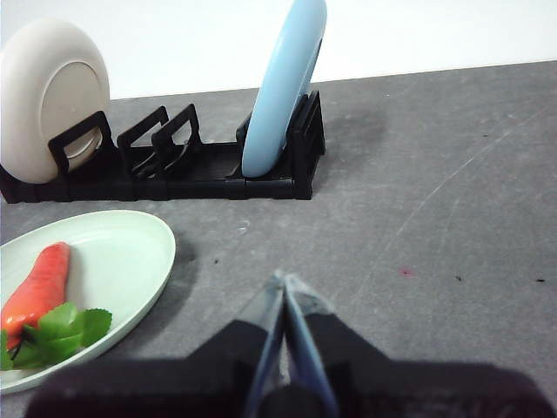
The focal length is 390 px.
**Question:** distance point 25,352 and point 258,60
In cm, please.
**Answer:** Going straight from point 25,352 to point 258,60 covers 63.8 centimetres.

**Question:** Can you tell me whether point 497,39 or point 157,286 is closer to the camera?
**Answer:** Of point 497,39 and point 157,286, nearest the camera position is point 157,286.

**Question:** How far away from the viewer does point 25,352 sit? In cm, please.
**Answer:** Measured from the camera, point 25,352 is 25.8 centimetres away.

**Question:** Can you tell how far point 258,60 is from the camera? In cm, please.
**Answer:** Seen from the camera, point 258,60 lies at a depth of 75.7 centimetres.

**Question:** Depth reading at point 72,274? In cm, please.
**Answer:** The scene depth at point 72,274 is 35.8 centimetres.

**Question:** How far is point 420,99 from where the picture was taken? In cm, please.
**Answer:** In camera coordinates, point 420,99 has a depth of 59.1 centimetres.

